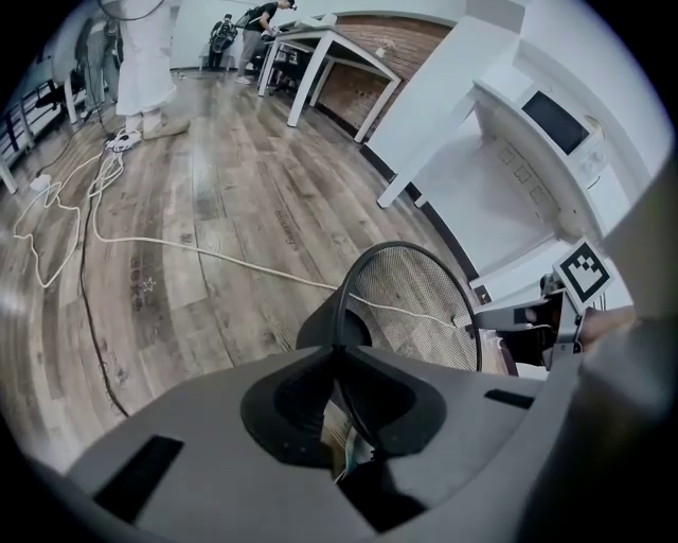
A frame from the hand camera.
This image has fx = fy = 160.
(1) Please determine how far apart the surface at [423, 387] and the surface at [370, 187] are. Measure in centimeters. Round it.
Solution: 105 cm
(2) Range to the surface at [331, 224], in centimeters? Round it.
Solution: 60 cm
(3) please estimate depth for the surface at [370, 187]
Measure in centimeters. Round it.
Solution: 92 cm
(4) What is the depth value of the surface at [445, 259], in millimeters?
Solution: 955 mm
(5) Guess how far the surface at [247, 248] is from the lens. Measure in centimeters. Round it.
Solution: 40 cm
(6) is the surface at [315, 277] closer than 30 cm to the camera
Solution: no
